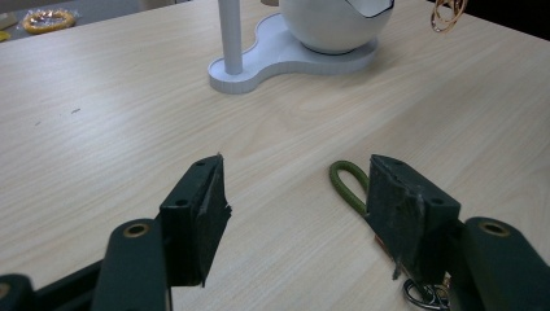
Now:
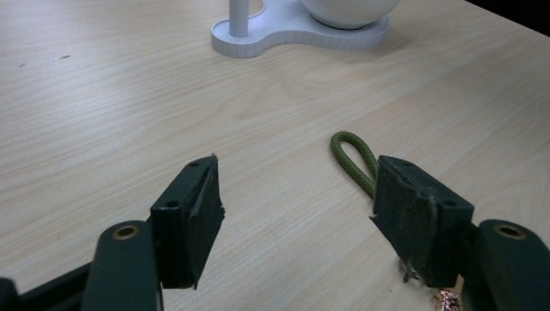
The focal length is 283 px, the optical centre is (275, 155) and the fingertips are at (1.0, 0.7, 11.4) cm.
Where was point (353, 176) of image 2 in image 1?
[353, 205]
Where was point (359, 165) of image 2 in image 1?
[358, 193]
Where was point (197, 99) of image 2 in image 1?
[200, 140]
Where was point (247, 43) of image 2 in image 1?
[242, 80]
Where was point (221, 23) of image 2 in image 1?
[216, 62]
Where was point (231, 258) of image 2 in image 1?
[242, 299]
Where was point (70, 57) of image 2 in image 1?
[80, 110]
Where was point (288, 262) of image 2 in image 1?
[296, 298]
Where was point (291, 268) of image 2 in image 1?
[299, 304]
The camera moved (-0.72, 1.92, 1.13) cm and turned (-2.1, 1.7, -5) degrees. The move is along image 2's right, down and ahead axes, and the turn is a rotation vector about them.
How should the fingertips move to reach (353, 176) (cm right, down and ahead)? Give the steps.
In image 1: (353, 205)
Lens distortion: small
Without the rotation = (353, 205) rotated by (2.1, -1.7, 5) degrees = (339, 200)
Parallax in y = 200 - 176 = 24 px
Pixels from centre = 200 - 155 = 45 px
Depth = (focal length * move down - pixels from centre * move ahead) / parallax = (283 * 1.92 - 45 * 1.13) / 24 = (543.36 - 50.85) / 24 = 492.51 / 24 = 20.5 cm
Right of the camera = (x - centre x) * depth / focal length = (353 - 275) * 20.5 / 283 = 5.7 cm
Down from the camera = (y - centre y) * depth / focal length = (176 - 155) * 20.5 / 283 = 1.5 cm
Offset = (right, down, depth) - fingertips = (5.7, 1.5, 20.5) - (1.0, 0.7, 11.4) = (4.7, 0.8, 9.1) cm
Is that point where the fingertips would close? no
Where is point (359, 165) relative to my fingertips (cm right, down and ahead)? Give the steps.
In image 1: (358, 193)
Lens distortion: small
Without the rotation = (358, 193) rotated by (2.1, -1.7, 5) degrees = (345, 189)
Parallax in y = 189 - 165 = 24 px
Pixels from centre = 189 - 155 = 34 px
Depth = (focal length * move down - pixels from centre * move ahead) / parallax = (283 * 1.92 - 34 * 1.13) / 24 = (543.36 - 38.42) / 24 = 504.94 / 24 = 21.0 cm
Right of the camera = (x - centre x) * depth / focal length = (359 - 275) * 21.0 / 283 = 6.2 cm
Down from the camera = (y - centre y) * depth / focal length = (165 - 155) * 21.0 / 283 = 0.7 cm
Offset = (right, down, depth) - fingertips = (6.2, 0.7, 21.0) - (1.0, 0.7, 11.4) = (5.2, 0.0, 9.6) cm
Is that point where the fingertips would close? no
